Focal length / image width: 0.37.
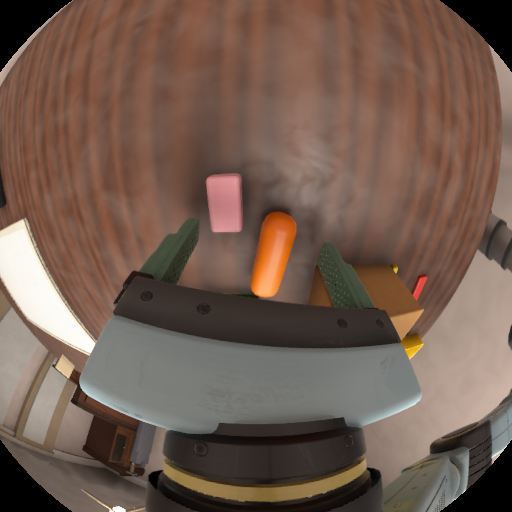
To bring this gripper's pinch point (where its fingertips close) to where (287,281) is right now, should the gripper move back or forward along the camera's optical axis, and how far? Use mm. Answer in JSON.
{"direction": "forward", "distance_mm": 61}

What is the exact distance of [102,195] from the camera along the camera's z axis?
0.158m

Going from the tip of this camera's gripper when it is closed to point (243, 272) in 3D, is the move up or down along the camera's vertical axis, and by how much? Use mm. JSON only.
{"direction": "down", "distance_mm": 31}

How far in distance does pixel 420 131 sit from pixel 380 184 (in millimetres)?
83

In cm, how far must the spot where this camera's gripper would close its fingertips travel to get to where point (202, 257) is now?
7.9

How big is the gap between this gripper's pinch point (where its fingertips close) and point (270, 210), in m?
0.035

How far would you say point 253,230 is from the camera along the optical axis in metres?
0.181

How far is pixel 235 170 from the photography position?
15.1 centimetres

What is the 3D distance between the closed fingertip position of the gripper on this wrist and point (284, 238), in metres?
0.019

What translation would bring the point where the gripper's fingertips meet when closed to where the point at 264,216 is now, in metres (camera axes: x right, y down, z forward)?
(0.003, -0.024, 0.021)

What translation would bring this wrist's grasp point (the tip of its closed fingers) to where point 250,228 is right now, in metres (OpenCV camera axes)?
(-0.010, -0.014, 0.028)

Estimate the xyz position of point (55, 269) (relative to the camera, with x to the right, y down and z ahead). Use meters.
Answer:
(-0.397, 0.027, 0.224)

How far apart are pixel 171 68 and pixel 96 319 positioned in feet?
1.478

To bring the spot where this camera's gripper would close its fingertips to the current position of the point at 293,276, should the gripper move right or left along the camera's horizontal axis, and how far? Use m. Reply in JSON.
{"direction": "right", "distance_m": 0.038}

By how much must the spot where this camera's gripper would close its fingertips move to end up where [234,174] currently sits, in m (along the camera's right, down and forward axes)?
(-0.022, -0.053, -0.010)

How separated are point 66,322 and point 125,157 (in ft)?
1.748

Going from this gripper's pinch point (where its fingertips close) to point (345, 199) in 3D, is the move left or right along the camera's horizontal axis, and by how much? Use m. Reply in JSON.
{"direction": "right", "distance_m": 0.080}

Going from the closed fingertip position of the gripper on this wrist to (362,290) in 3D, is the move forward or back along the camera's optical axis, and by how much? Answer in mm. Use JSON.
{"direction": "back", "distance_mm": 49}

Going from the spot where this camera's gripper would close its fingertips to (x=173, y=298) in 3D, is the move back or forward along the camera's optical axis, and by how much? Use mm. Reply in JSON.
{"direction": "back", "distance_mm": 93}

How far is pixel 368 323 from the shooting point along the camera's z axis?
6.5cm
